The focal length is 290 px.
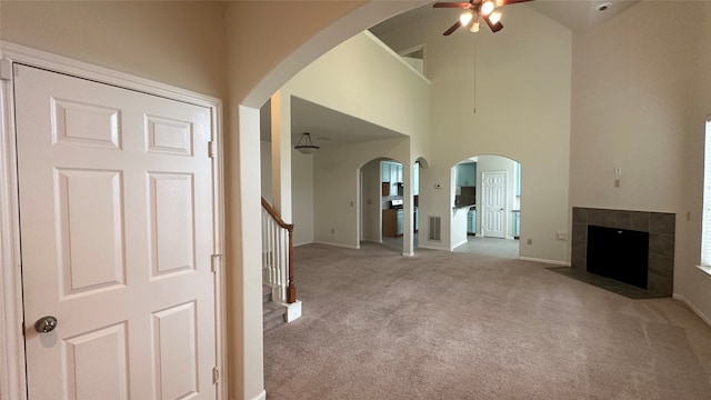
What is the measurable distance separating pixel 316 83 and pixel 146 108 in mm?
2504

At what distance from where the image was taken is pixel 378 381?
2.10m

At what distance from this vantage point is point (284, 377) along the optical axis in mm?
2162

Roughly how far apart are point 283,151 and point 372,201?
4.82 m

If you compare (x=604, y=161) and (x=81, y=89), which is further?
(x=604, y=161)

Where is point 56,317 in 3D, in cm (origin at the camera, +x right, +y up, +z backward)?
(-121, -47, -116)

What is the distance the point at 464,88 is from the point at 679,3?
10.5ft

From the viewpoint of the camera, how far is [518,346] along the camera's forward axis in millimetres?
2570

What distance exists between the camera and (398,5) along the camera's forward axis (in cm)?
111

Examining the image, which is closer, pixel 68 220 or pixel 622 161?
pixel 68 220

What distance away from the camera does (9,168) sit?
105 centimetres

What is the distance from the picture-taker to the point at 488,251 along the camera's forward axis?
6551 millimetres

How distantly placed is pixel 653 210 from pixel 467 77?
13.4 feet

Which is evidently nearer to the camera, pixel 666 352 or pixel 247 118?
pixel 247 118

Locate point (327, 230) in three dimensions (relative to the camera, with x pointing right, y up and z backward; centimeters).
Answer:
(-72, -78, -737)

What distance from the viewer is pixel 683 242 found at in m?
3.64

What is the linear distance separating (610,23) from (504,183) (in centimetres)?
428

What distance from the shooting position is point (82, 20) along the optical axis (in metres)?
1.19

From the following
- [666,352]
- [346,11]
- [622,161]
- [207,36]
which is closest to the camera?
[346,11]

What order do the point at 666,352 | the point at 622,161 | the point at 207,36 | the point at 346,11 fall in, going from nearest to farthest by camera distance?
the point at 346,11 < the point at 207,36 < the point at 666,352 < the point at 622,161

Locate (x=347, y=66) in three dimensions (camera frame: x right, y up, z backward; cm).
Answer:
(-12, 193, -416)

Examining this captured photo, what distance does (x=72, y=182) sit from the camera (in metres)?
1.19

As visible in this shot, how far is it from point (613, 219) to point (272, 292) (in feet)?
17.1
